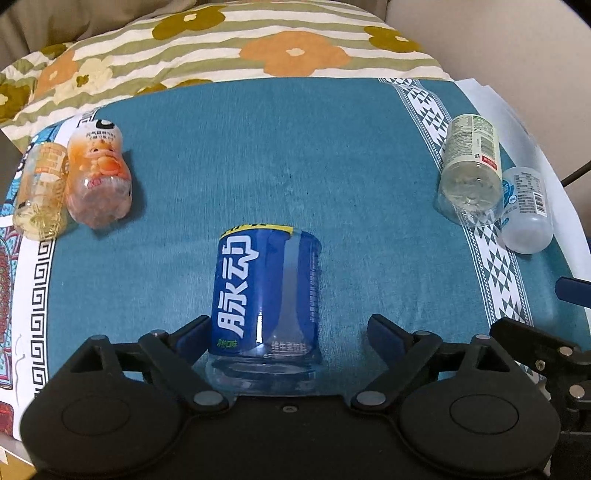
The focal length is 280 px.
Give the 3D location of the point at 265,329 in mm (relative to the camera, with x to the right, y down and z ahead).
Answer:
(-11, 32, 120)

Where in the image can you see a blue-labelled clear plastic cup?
(264,299)

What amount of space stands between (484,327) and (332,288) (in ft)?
0.474

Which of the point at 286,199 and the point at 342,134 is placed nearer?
the point at 286,199

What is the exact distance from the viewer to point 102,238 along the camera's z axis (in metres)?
0.197

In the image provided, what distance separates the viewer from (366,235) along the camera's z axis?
214mm

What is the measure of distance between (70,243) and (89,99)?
0.652 m

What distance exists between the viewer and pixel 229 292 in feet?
0.424

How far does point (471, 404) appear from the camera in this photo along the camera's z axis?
50 mm

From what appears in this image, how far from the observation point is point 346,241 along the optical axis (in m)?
0.211

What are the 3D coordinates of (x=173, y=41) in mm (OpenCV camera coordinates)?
(-365, -672, 600)

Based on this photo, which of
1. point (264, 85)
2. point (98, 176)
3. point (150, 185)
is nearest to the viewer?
point (98, 176)

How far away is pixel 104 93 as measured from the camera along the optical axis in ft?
1.752

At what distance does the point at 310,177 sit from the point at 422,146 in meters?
0.139

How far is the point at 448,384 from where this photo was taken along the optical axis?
60 mm

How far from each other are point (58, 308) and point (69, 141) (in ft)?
0.486

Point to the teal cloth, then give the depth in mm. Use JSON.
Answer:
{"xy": [295, 166], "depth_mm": 232}

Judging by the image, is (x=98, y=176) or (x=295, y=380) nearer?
(x=295, y=380)

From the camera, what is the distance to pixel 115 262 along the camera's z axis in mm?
192
